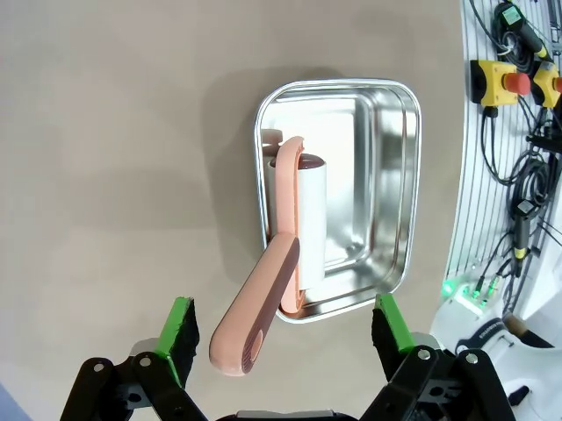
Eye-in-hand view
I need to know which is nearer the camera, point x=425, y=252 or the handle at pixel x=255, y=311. handle at pixel x=255, y=311
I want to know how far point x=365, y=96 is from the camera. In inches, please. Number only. 9.7
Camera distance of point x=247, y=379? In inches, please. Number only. 13.3
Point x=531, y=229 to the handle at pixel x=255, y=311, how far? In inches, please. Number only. 34.2
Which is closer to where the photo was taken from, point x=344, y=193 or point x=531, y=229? point x=344, y=193
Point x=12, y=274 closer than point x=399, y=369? No
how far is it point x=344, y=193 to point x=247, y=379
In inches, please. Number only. 9.4
